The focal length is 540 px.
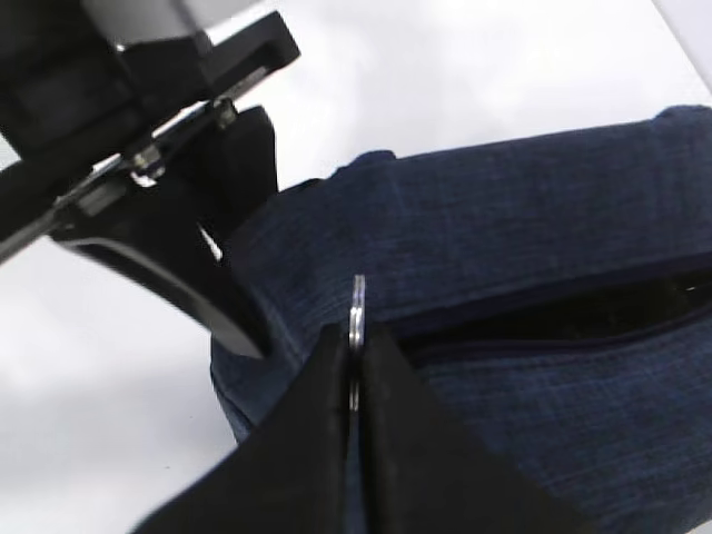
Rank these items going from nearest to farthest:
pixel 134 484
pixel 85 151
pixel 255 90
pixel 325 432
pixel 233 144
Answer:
pixel 325 432 → pixel 85 151 → pixel 233 144 → pixel 134 484 → pixel 255 90

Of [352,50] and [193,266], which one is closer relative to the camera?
[193,266]

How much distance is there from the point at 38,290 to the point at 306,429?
0.313m

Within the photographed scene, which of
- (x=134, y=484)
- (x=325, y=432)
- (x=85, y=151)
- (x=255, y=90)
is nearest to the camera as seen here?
(x=325, y=432)

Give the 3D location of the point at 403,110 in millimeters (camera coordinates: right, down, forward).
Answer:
(36, -109, 438)

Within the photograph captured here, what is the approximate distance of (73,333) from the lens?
320 millimetres

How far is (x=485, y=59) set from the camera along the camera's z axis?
481 millimetres

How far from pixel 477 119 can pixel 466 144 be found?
2.9cm

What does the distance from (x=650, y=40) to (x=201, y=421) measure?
518mm

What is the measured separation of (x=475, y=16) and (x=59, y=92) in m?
0.446

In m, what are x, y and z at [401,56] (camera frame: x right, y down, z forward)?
(0.036, -0.163, 0.467)

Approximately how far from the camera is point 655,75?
0.502 meters

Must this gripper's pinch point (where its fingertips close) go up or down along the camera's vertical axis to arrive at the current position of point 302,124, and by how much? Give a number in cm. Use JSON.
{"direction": "up", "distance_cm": 11.9}

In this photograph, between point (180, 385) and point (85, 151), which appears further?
point (180, 385)

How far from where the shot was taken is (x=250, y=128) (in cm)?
20.5

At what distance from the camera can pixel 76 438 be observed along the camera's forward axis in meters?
0.294

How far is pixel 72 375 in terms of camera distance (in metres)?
0.309

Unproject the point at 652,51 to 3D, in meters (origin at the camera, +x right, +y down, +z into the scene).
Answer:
(0.276, -0.183, 0.518)

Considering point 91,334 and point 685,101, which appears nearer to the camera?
point 91,334

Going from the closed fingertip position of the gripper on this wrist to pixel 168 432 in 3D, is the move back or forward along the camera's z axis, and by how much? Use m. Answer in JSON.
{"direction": "forward", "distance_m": 0.180}

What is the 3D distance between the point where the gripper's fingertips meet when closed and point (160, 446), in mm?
221

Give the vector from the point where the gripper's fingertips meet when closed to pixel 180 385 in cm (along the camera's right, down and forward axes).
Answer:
(-10.0, 5.4, 19.2)

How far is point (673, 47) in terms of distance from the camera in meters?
0.526

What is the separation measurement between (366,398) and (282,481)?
0.026 metres

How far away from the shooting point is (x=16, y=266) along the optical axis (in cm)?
33.5

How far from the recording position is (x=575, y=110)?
465 mm

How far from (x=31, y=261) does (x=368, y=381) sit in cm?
31.8
